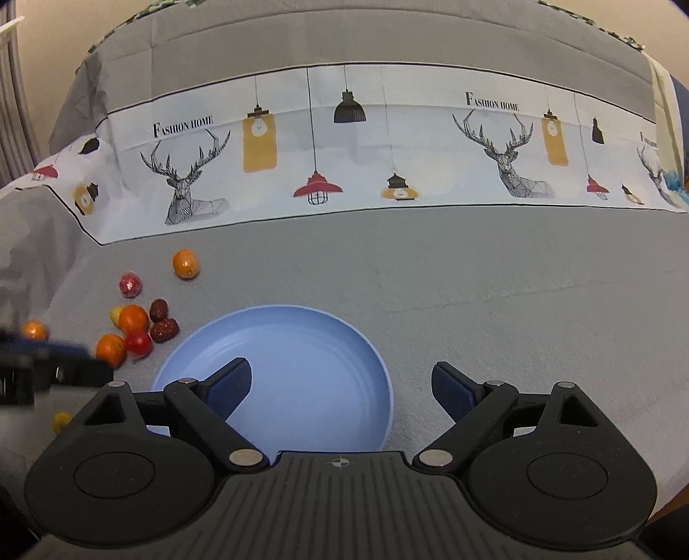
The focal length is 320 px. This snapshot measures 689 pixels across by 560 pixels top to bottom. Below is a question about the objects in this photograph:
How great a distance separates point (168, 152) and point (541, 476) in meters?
0.678

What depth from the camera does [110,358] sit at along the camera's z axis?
258 millimetres

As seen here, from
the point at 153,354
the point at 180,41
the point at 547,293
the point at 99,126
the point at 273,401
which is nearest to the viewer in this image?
the point at 273,401

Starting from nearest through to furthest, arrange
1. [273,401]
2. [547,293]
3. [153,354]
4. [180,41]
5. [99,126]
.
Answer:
[273,401] → [153,354] → [547,293] → [180,41] → [99,126]

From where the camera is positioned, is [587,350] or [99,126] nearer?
[587,350]

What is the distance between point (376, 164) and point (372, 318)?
0.328 m

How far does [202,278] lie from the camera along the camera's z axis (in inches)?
15.03

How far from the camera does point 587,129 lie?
0.527 m

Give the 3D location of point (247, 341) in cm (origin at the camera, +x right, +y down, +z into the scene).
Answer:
(-8.9, 5.0, 29.2)

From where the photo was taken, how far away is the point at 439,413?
0.767ft

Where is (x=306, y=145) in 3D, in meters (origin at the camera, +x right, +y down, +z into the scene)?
(-0.063, -0.252, 0.529)

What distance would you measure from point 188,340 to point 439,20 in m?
0.689

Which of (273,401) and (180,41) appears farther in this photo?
(180,41)

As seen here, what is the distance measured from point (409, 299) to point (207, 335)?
20.7 centimetres

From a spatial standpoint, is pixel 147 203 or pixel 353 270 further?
pixel 147 203

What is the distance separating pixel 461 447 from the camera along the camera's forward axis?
6.0 cm

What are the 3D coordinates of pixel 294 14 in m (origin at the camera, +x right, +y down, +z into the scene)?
(-0.091, -0.516, 0.439)

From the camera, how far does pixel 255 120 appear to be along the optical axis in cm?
51.8

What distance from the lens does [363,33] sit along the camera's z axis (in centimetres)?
46.3

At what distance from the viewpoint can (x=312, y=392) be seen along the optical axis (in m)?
0.253

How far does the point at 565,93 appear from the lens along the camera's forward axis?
1.650 ft

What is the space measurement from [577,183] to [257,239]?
658 mm

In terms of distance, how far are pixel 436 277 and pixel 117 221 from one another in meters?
0.571
